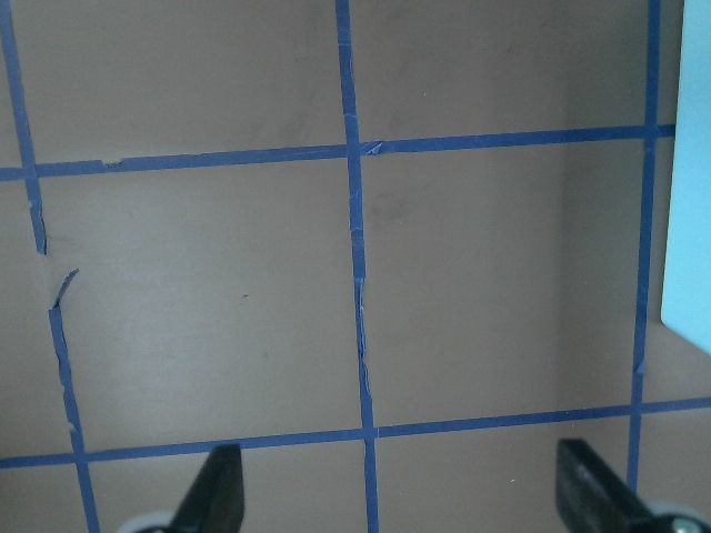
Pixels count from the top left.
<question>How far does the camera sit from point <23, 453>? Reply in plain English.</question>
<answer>The depth is 44.0 cm.</answer>
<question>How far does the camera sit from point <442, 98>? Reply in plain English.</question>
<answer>The depth is 39.8 cm.</answer>
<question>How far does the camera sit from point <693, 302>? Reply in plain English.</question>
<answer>The depth is 39.7 cm.</answer>
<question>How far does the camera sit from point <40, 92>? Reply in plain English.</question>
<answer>The depth is 38.1 cm.</answer>
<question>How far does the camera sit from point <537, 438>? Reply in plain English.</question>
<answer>The depth is 46.3 cm.</answer>
